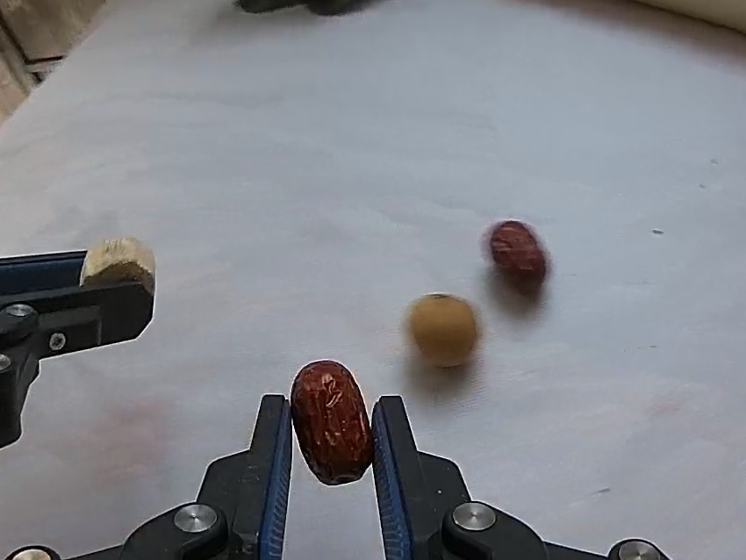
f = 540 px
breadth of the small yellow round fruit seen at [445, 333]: 2cm.
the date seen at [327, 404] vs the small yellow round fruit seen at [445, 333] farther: The small yellow round fruit.
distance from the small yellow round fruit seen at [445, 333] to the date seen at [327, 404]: 7cm.
